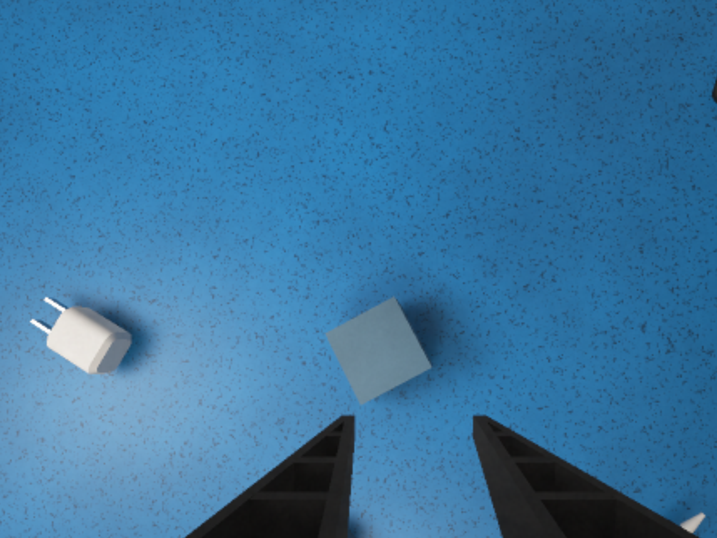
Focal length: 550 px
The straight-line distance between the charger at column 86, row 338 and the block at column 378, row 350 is fourteen centimetres.
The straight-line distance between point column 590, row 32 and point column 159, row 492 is thirty-two centimetres.
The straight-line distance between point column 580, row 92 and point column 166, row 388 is twenty-six centimetres.
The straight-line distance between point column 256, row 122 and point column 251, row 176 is three centimetres.
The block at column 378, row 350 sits twenty-four centimetres from the camera.
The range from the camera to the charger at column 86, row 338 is twenty-seven centimetres.
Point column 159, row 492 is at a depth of twenty-eight centimetres.
